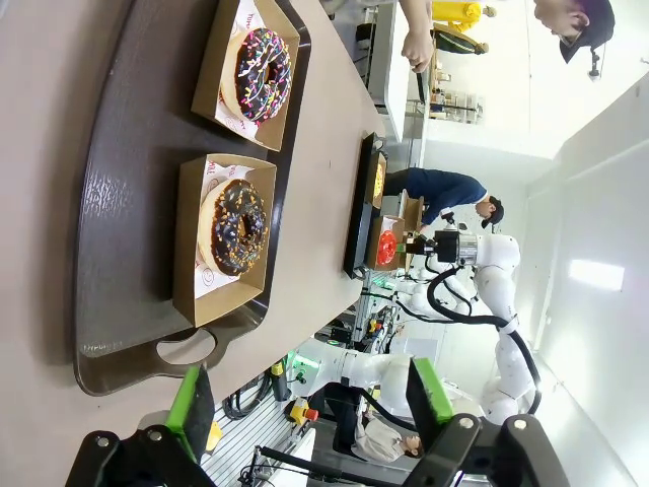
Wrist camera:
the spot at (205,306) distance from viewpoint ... 330 millimetres
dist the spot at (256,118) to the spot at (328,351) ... 915 millimetres
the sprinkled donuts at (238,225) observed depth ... 332 millimetres
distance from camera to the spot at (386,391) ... 1015 millimetres
